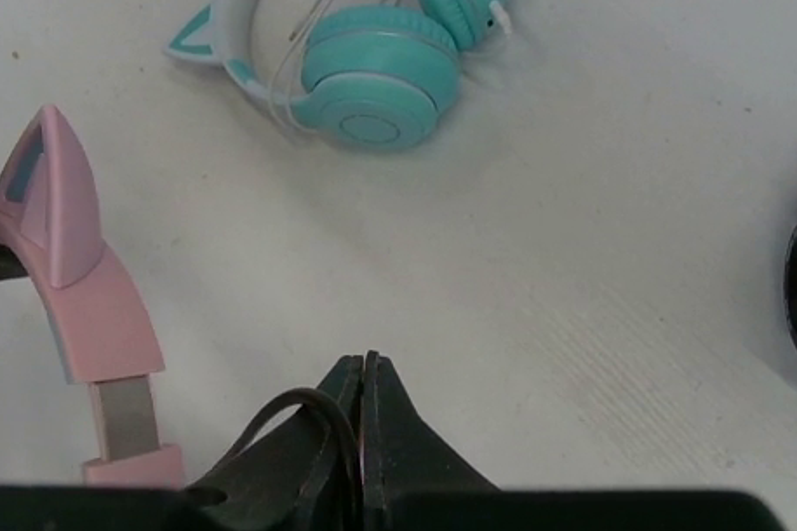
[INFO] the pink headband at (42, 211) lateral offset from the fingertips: left: 0.098 metres
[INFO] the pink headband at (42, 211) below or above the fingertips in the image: above
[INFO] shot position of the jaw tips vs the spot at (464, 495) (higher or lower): higher
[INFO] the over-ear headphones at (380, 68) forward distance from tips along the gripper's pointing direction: 0.220 metres
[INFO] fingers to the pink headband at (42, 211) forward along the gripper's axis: 0.063 metres
